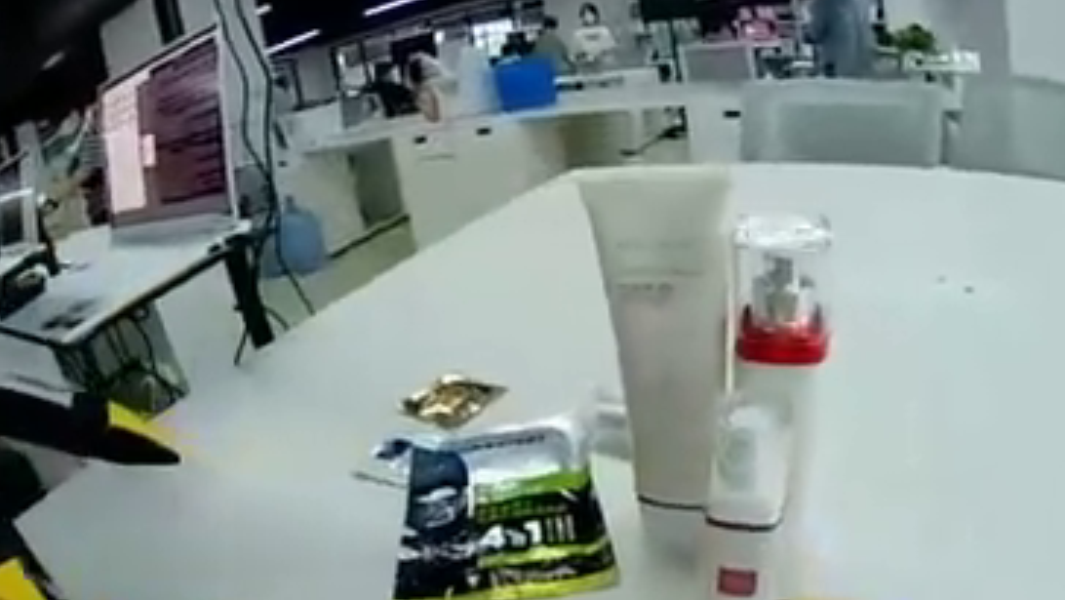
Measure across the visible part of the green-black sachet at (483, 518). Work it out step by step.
Physical size ≈ 11.6 cm
Edge pixels: (402, 528), (599, 504)
Size in the image = √((599 - 402)² + (528 - 504)²) = 198 px
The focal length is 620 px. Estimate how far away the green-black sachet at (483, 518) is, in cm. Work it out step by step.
Depth = focal length · physical size / size in the image = 620 · 11.6 / 198 = 36.3 cm
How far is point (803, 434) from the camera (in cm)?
22.5
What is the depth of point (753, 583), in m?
0.205
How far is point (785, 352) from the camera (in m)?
0.214
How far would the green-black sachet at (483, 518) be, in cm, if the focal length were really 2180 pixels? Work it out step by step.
Depth = focal length · physical size / size in the image = 2180 · 11.6 / 198 = 127.7 cm
